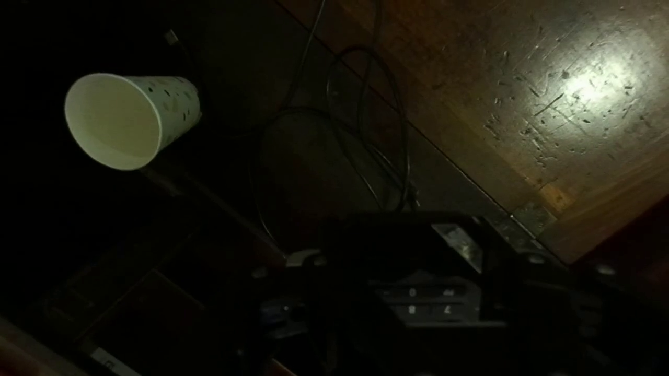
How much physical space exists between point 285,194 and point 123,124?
0.620 ft

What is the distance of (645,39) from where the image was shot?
0.355m

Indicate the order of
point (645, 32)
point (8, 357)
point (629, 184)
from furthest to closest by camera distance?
1. point (629, 184)
2. point (645, 32)
3. point (8, 357)

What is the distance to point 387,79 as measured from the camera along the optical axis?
1.308 feet

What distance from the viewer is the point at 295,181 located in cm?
45.6

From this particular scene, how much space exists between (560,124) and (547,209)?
95 millimetres

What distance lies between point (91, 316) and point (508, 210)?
1.347 ft

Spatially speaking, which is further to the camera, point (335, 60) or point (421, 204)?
point (421, 204)

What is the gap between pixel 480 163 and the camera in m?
0.417

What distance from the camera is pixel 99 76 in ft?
1.051

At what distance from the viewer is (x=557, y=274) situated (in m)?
0.114

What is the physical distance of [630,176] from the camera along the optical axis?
40.0cm

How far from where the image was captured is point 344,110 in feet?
1.368

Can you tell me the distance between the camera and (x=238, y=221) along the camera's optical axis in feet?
1.567

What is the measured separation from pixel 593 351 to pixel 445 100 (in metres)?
0.350

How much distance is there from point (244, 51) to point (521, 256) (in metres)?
0.367

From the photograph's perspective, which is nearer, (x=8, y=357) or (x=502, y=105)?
(x=8, y=357)

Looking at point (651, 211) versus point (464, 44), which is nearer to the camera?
point (464, 44)

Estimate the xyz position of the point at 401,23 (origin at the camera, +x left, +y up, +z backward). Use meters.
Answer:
(-0.063, 0.165, -0.378)

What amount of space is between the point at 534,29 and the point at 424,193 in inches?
7.65

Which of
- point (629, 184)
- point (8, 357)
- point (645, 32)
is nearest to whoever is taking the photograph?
point (8, 357)

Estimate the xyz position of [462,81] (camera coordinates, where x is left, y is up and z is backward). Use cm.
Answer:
(-12.7, 11.1, -38.9)

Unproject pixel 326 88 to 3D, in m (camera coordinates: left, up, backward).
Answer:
(0.011, 0.109, -0.411)
